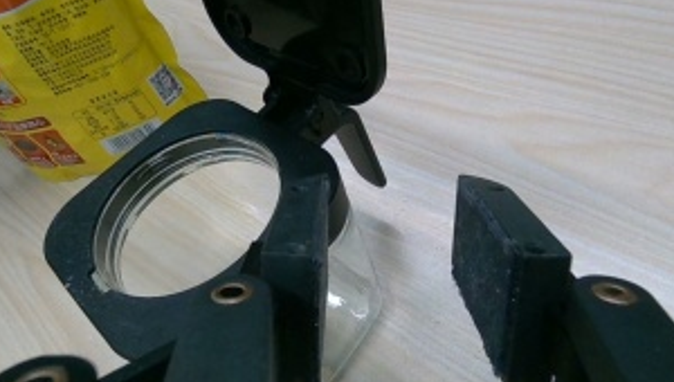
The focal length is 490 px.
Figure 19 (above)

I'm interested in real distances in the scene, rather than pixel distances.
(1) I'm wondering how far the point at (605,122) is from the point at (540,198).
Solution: 55 mm.
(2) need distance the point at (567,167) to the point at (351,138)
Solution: 106 mm.
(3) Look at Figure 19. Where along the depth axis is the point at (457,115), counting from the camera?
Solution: 250 mm.
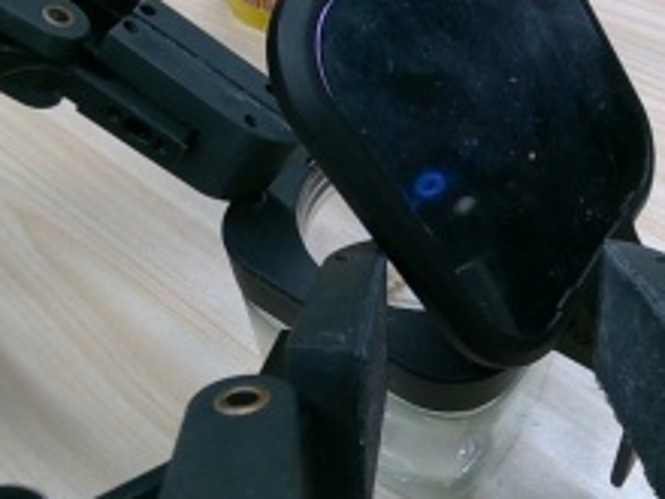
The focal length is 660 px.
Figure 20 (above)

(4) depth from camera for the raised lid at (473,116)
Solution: 122 mm.
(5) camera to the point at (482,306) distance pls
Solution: 119 mm.
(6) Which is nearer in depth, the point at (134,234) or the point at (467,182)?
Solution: The point at (467,182).
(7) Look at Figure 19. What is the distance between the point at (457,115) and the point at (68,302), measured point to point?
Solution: 211 mm.
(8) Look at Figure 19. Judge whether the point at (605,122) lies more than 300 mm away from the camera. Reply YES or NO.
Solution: NO.
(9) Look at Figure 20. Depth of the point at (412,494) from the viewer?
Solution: 187 mm.
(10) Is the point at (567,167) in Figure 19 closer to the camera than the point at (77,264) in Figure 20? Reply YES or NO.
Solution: YES.
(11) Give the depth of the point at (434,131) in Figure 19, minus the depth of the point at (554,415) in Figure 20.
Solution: 46 mm.
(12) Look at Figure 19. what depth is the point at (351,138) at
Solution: 172 mm.
